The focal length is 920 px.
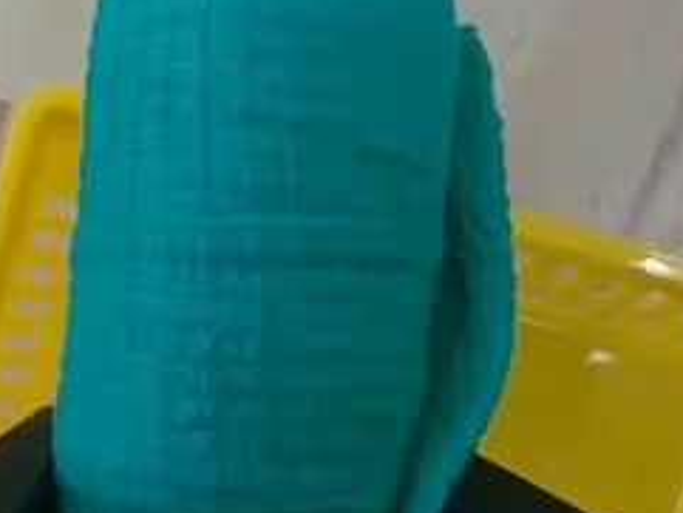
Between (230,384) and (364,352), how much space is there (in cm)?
1.2

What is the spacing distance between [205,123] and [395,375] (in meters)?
0.027

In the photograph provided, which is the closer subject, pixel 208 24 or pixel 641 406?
pixel 208 24

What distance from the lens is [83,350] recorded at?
0.267ft

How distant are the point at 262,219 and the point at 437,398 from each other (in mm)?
24

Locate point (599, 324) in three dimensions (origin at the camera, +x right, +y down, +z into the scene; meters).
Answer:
(0.051, 0.014, 0.202)

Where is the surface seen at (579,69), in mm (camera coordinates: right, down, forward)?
(48, -39, 208)

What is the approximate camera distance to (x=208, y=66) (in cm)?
7.9

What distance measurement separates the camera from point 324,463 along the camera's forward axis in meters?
0.079

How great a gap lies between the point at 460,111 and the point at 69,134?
0.097 meters

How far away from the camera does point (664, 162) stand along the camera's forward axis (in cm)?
20.6

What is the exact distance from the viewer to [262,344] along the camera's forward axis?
78mm

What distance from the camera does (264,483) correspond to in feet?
0.252

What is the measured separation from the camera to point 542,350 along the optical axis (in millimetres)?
205

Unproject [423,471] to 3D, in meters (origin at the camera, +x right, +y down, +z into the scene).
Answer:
(0.007, 0.019, 0.085)

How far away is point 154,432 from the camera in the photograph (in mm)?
76

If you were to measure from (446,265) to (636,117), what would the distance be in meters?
0.130

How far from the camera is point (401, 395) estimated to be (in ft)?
0.274

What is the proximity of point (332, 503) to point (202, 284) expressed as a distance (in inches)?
0.85

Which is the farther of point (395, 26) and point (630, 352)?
point (630, 352)

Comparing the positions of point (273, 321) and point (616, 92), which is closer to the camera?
point (273, 321)
